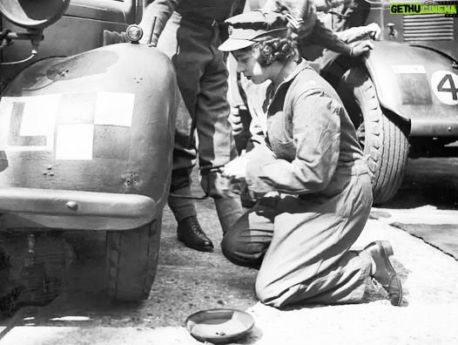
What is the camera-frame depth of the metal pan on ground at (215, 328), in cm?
273.5
